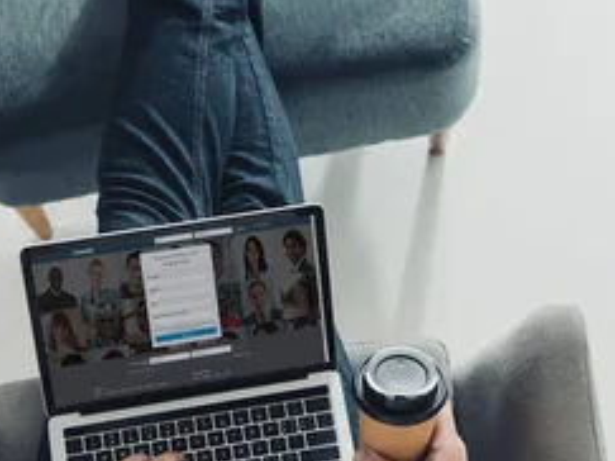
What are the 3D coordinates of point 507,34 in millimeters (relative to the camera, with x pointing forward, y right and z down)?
(1723, 276, -271)

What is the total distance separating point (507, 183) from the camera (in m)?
1.66

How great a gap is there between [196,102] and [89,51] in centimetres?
16

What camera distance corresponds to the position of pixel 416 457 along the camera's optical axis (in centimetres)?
100

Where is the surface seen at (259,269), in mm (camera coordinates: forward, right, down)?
(1091, -40, 33)

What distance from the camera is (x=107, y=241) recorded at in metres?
1.07

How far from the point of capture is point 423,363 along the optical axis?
0.93 m

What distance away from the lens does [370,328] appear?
63.6 inches

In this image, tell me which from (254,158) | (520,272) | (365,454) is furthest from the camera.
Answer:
(520,272)

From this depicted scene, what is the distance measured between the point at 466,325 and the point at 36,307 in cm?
68

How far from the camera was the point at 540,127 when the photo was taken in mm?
1675

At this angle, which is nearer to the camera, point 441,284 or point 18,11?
point 18,11

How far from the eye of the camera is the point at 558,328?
3.44ft

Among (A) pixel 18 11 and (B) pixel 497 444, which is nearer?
(B) pixel 497 444

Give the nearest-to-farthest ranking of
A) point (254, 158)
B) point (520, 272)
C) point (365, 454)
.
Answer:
point (365, 454)
point (254, 158)
point (520, 272)

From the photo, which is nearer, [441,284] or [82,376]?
[82,376]

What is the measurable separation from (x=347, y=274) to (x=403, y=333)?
4.1 inches

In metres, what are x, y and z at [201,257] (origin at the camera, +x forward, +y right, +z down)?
(1.09, -0.09, 0.02)

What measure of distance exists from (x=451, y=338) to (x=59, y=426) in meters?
0.60

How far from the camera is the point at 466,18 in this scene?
1331mm

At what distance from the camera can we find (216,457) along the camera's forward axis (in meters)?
1.14

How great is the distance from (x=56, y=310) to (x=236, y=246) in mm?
158

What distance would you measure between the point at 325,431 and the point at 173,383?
5.6 inches
